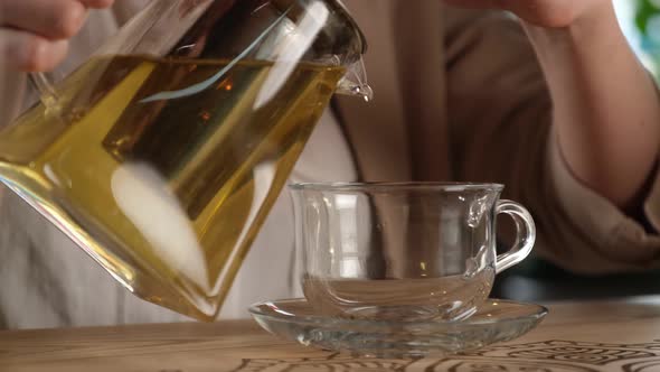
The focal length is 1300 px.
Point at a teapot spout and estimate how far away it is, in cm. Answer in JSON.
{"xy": [356, 82], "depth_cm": 61.0}
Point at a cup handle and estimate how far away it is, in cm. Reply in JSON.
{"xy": [520, 234], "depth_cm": 63.8}
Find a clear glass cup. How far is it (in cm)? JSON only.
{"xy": [404, 248], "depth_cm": 58.5}
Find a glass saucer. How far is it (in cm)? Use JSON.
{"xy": [397, 333], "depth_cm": 54.4}
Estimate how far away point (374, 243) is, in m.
0.586
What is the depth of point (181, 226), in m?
0.556
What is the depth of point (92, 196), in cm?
55.4
